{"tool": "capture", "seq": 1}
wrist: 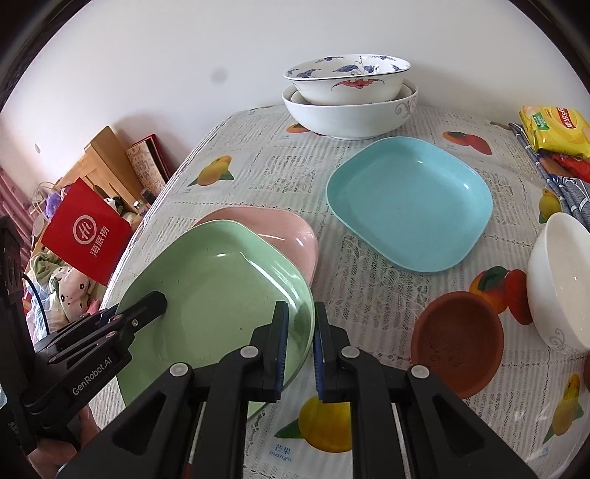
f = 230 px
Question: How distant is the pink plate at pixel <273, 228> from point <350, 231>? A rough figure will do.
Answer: ~71 mm.

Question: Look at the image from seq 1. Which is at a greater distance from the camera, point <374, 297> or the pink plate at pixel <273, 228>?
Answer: The pink plate at pixel <273, 228>.

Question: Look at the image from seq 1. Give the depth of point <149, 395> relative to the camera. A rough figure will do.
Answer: ~48 mm.

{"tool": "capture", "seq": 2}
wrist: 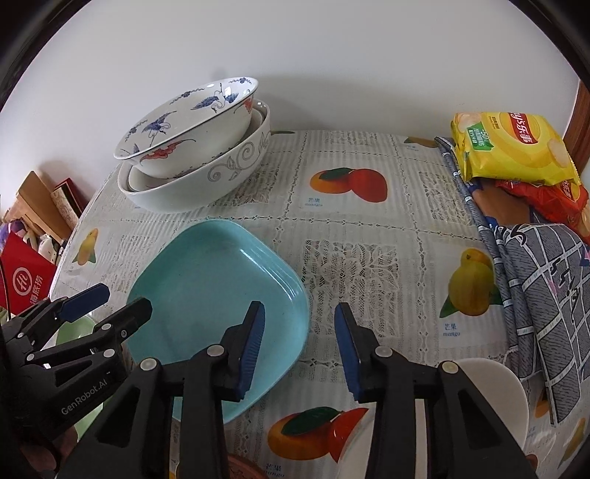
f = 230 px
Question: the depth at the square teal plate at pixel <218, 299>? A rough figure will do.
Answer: ~174 mm.

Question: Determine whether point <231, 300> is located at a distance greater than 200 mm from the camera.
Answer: No.

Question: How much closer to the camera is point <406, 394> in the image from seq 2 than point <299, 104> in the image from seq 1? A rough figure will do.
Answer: 177 mm.

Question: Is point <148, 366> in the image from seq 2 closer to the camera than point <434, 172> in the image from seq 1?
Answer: Yes.

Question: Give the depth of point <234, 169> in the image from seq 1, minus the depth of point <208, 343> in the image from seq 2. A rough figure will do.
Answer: 146 mm.

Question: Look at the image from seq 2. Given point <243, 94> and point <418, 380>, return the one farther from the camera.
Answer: Point <243, 94>.

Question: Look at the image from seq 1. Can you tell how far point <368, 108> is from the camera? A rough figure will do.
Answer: ~205 mm.

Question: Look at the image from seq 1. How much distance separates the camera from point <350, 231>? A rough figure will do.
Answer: ~205 mm.

